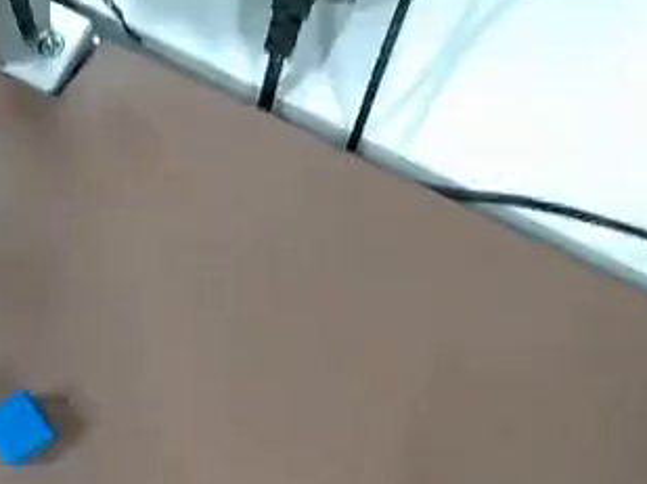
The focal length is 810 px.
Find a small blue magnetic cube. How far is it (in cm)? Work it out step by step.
Location: (15, 428)
Edges: (2, 403), (34, 457)
Size in the image = √((34 − 2)² + (457 − 403)²) = 63 px
Real size ≈ 2.4 cm
Distance from the camera = focal length × real size / size in the image = 810 × 2.4 / 63 = 30.9 cm
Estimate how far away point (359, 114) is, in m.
0.362
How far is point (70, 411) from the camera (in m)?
0.314
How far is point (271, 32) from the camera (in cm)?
35.0
